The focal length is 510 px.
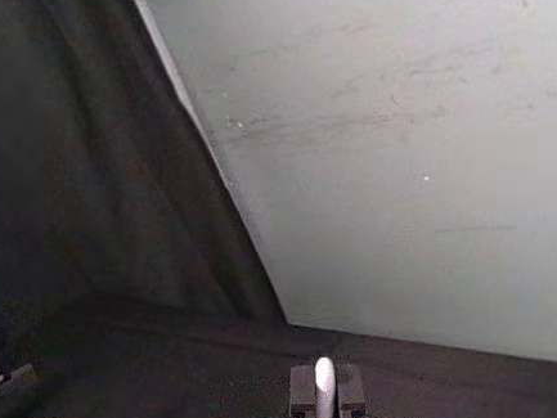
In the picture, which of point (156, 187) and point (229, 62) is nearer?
point (229, 62)

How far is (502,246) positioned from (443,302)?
16.6 centimetres

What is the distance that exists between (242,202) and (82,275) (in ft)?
1.077

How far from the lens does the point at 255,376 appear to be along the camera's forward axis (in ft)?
1.799

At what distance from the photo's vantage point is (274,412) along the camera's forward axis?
1.613 feet

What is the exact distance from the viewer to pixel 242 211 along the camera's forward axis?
1.031 meters

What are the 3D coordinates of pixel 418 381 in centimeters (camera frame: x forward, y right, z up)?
(45.0, 12.4, -15.3)

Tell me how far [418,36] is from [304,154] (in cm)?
28.8

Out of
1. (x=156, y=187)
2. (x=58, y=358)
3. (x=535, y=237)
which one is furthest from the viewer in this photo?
(x=156, y=187)

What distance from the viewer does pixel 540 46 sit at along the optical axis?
572 mm

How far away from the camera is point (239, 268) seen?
103.1 cm

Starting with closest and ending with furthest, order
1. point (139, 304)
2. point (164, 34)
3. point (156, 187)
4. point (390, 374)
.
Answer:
point (390, 374)
point (139, 304)
point (164, 34)
point (156, 187)

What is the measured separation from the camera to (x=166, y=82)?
92.2 centimetres

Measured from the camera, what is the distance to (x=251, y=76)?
84.2 centimetres

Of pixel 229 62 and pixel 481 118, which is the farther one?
pixel 229 62

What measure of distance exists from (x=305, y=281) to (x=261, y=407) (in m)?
0.532

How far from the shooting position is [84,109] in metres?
0.888

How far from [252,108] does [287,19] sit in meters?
0.178

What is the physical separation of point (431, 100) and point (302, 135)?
0.233 meters

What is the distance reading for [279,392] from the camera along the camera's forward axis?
1.677ft

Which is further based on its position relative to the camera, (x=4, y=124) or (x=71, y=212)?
(x=71, y=212)

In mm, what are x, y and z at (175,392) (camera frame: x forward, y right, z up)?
(576, -115, -206)

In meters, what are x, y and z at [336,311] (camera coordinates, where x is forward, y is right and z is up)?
(1.022, 0.116, -0.206)
